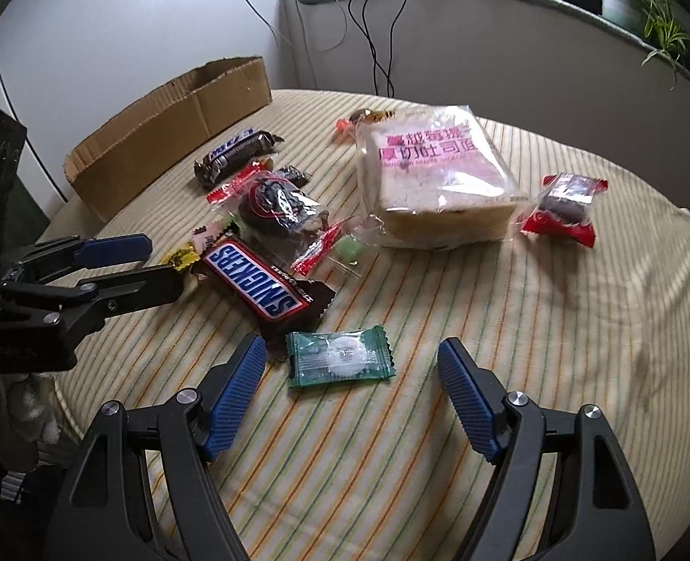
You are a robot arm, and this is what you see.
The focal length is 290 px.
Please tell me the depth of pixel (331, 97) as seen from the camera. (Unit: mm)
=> It's 284 mm away.
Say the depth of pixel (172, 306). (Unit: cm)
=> The camera is 14.9 cm from pixel (172, 306).
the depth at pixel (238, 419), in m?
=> Looks like 0.082 m.
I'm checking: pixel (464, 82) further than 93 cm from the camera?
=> No
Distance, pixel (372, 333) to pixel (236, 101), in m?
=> Around 0.288 m, point to point.
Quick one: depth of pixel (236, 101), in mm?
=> Its depth is about 255 mm.
